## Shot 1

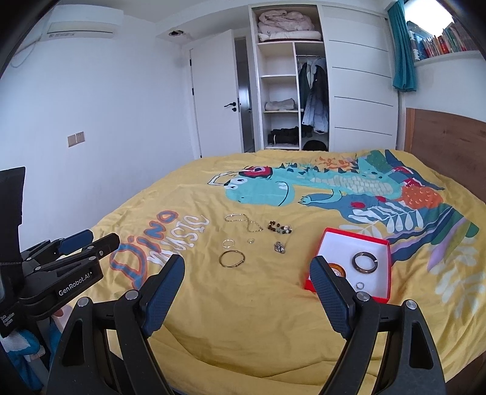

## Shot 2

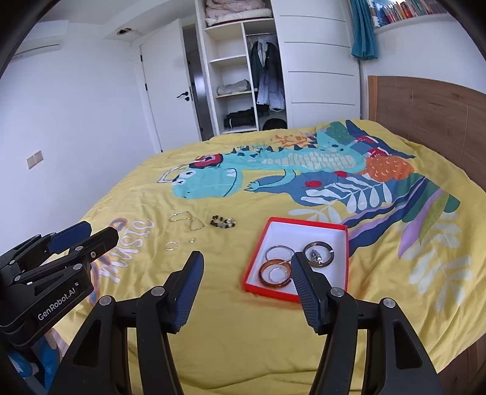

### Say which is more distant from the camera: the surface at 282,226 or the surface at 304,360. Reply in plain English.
Farther: the surface at 282,226

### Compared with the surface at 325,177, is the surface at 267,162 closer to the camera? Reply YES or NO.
NO

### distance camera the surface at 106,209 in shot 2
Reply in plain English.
About 73.8 centimeters.

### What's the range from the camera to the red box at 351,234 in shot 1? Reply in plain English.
It's 47.8 centimeters away.

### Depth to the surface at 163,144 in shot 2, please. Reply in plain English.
232.5 centimeters, roughly.

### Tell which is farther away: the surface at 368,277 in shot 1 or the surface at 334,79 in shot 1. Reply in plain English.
It's the surface at 334,79 in shot 1.

